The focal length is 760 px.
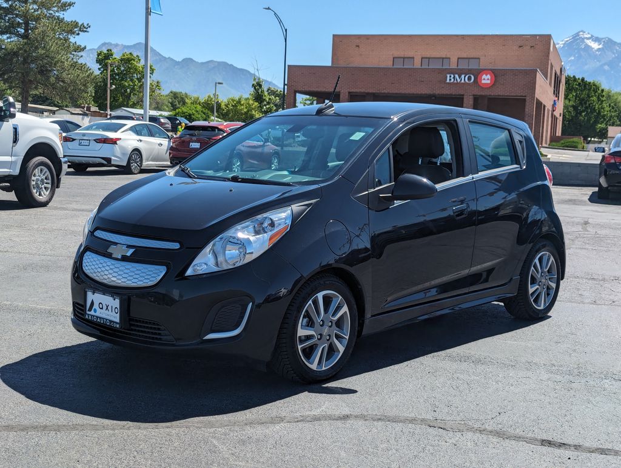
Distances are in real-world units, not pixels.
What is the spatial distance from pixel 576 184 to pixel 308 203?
20641 mm

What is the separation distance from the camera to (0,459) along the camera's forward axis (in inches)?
134

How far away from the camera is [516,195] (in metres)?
6.06

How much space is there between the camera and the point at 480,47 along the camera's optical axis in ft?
198

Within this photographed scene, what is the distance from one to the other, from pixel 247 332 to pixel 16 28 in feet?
218

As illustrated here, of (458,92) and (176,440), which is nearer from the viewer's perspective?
(176,440)

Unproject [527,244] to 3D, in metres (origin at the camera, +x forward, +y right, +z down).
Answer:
(6.16, 1.77, 0.09)

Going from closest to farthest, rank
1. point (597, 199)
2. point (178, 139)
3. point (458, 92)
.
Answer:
point (597, 199) < point (178, 139) < point (458, 92)

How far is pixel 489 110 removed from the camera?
53094 mm

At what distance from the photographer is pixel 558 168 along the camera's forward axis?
2355cm

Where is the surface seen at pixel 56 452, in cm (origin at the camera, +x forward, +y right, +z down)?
(350, -118, 101)

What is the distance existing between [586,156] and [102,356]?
47.9 metres

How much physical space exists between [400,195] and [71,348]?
2.44m

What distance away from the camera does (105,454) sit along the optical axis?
349 cm

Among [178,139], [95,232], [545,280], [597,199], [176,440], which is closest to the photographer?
[176,440]

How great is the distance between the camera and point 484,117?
20.0ft

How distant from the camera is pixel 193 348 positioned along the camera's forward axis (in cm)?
412

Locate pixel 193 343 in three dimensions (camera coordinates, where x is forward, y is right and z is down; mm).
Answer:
(4125, -639, 594)

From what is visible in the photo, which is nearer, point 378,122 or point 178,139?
point 378,122

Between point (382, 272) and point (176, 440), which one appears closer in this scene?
point (176, 440)

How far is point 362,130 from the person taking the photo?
206 inches

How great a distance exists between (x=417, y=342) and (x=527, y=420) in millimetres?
1586

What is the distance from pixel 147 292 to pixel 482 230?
2679 millimetres
